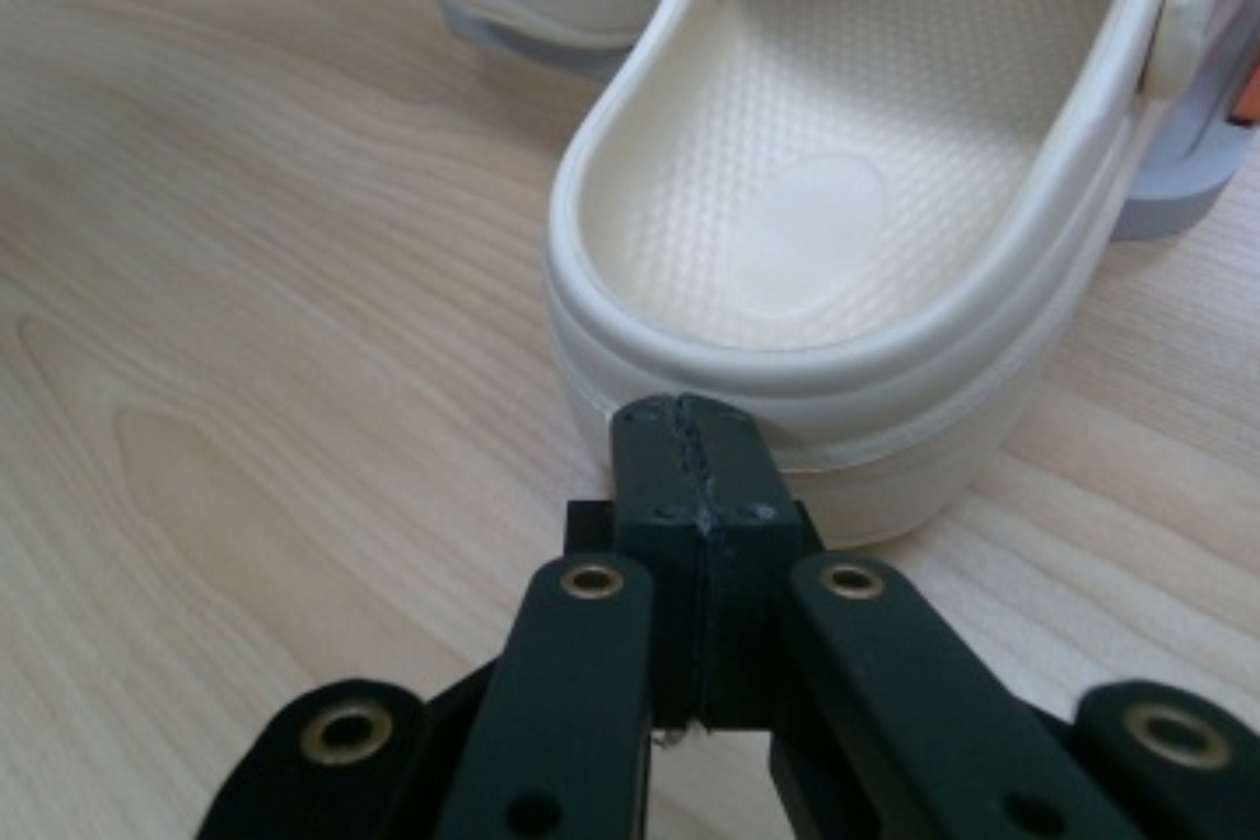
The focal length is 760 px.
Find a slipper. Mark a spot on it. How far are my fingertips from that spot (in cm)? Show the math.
Where the fingertips would meet: pixel (674, 463), depth ~ 11.2 cm
Slipper: pixel (848, 166), depth ~ 15.7 cm
Ahead = object depth - fingertip depth = 15.7 - 11.2 = 4.5 cm
Right of the fingertips ~ 4.0 cm
Down from the fingertips ~ -5.9 cm
Total distance = sqrt(ahead**2 + right**2 + down**2) = sqrt(4.5**2 + 4.0**2 + (-5.9)**2) = 8.4 cm
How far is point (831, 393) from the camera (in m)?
0.10
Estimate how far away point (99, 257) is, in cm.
23.4
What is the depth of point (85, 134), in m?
0.27
